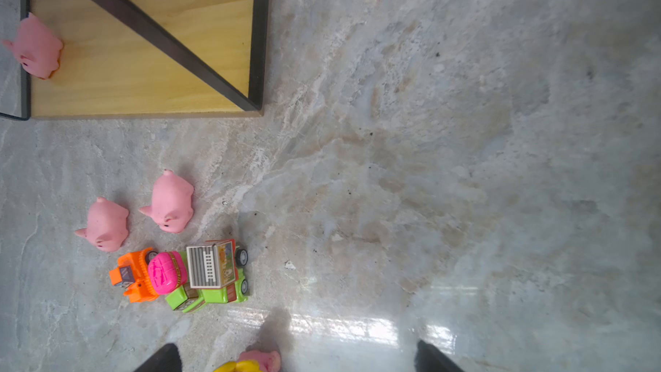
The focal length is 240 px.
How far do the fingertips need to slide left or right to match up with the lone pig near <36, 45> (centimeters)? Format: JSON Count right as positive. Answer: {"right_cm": -24.5}
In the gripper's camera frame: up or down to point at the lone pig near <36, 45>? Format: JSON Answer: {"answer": "up"}
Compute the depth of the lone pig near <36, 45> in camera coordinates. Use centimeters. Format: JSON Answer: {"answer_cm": 23.1}
